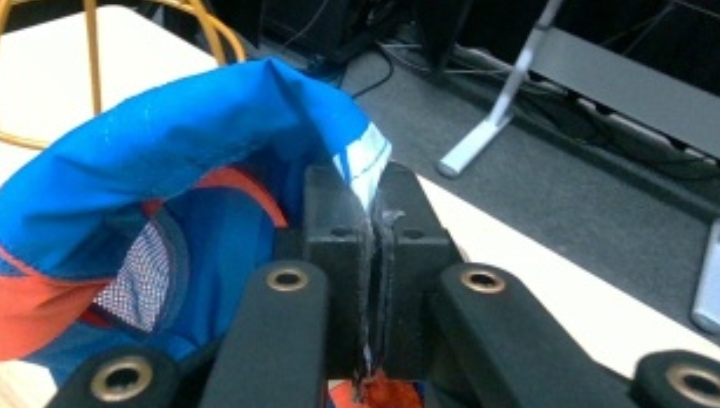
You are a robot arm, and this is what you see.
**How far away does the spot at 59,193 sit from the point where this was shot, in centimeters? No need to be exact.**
Roughly 9 centimeters

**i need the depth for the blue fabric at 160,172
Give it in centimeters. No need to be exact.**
Roughly 10 centimeters

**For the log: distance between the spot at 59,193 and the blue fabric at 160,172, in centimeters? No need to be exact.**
Roughly 2 centimeters

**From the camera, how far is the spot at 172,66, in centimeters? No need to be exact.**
Roughly 59 centimeters

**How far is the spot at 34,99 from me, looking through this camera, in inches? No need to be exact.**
Roughly 19 inches

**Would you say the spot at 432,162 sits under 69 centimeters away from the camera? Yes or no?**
No

